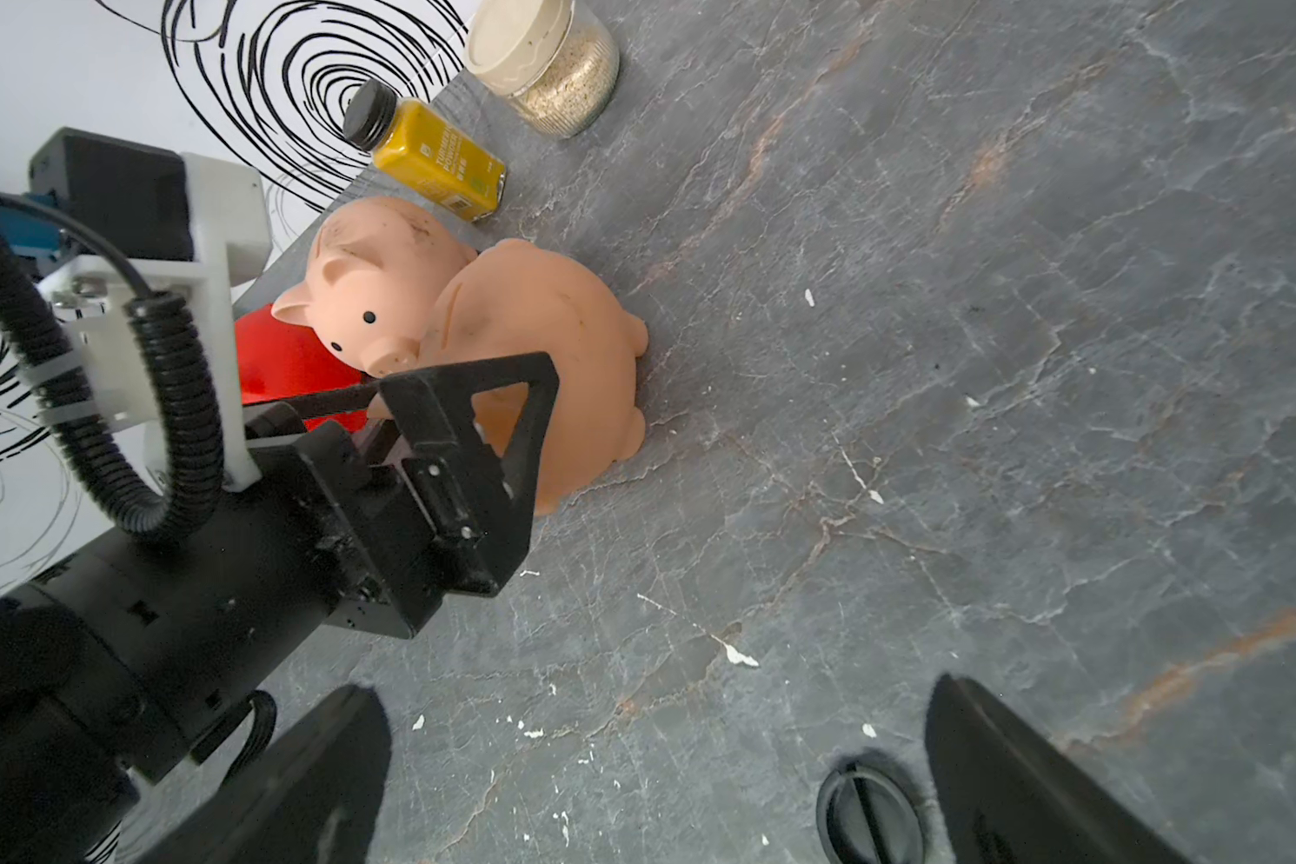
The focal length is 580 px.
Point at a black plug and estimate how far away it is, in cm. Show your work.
Location: (870, 830)
Opposite edges: (820, 840), (920, 813)
Span in pixels = √((920 - 820)² + (840 - 813)²) = 104 px
True span ≈ 3.6 cm
Distance = focal length · true span / span in pixels = 580 · 3.6 / 104 = 20.1 cm
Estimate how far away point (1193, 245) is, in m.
0.19
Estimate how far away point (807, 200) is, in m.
0.29
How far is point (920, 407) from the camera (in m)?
0.23
